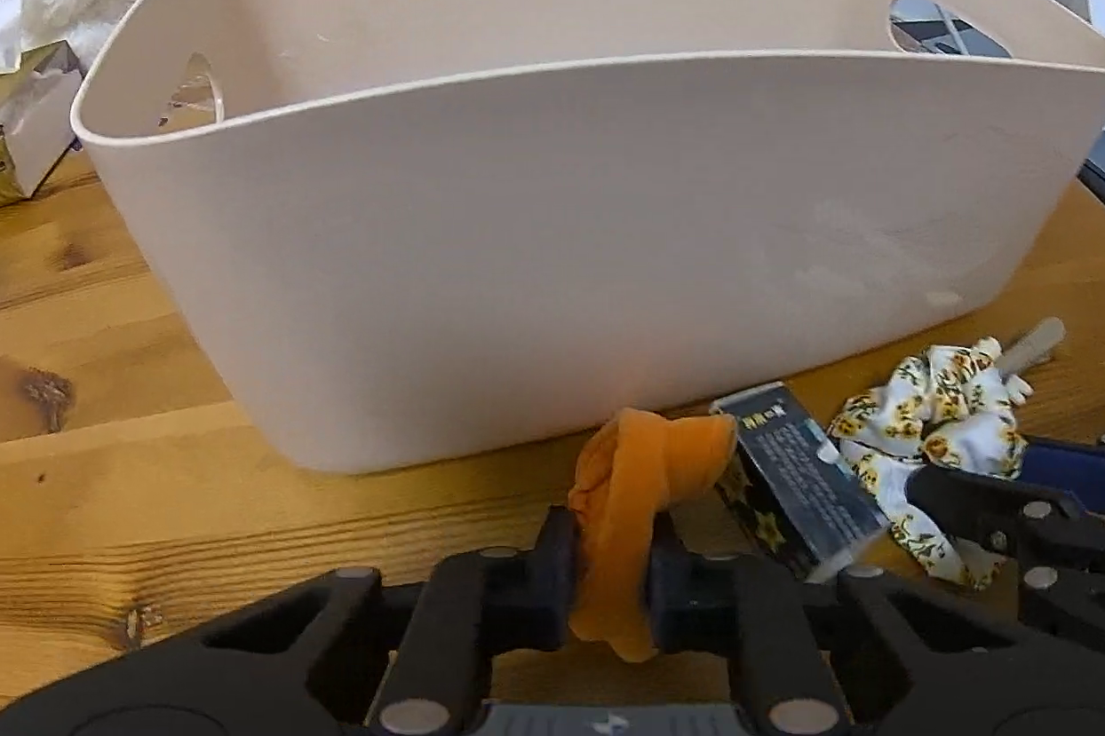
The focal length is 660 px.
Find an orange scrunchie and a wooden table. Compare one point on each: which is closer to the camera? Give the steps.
Orange scrunchie: pixel (646, 479), depth ~ 12.9 cm
Wooden table: pixel (77, 497), depth ~ 16.1 cm
Depths: 12.9 < 16.1
Closer: orange scrunchie
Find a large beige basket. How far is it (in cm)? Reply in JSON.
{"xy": [566, 213], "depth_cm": 11.2}
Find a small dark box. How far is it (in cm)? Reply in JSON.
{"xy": [797, 488], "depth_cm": 15.7}
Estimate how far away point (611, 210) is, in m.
0.115
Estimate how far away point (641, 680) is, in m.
0.146
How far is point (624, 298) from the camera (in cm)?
13.7
